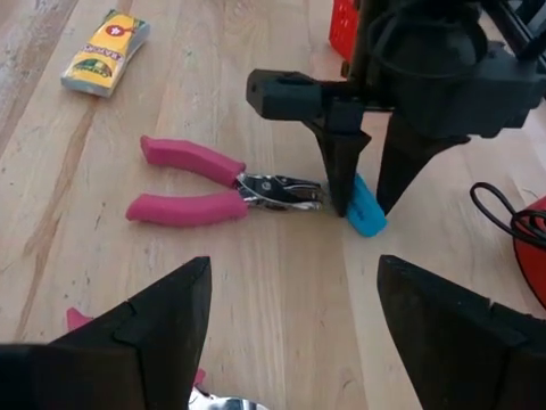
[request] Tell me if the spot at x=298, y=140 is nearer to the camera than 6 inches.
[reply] no
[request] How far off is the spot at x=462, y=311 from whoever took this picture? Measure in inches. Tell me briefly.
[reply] Roughly 2.8 inches.
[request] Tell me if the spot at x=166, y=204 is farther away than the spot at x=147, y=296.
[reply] yes
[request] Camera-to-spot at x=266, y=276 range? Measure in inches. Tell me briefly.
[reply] 9.2 inches, roughly.
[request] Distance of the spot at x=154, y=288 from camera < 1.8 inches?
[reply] no
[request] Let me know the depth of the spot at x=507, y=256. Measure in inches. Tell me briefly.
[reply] About 11.6 inches.
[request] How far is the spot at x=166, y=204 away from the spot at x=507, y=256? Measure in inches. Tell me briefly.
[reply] About 10.3 inches apart.
